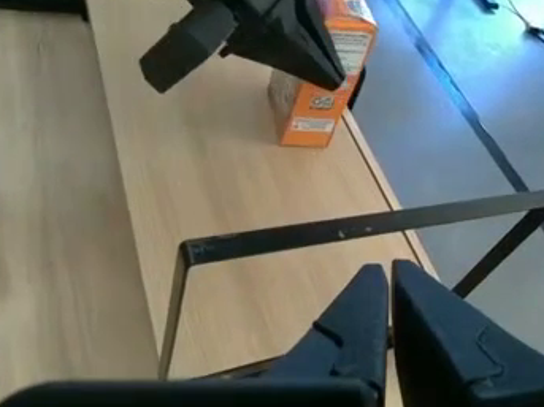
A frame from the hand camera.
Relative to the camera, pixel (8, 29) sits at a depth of 50.7 centimeters.
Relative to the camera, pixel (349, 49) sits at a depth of 35.8 centimeters.
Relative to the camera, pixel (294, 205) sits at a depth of 39.4 centimeters.
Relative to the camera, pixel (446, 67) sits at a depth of 236.9 centimeters.
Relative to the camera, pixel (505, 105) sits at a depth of 228.0 centimeters.
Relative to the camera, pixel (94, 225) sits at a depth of 39.9 centimeters.
